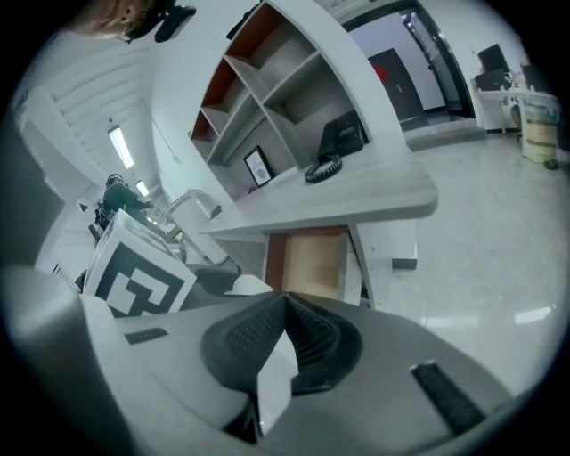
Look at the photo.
### Check whether the distance from the camera to the spot at (375, 159) exceeds 0.12 m. Write 1 for yes and 0 for no.
1

### how far is it the spot at (190, 223) to the spot at (375, 159)
1.46 m

### Q: distance between the spot at (294, 244) and the spot at (266, 260)?
0.08 m

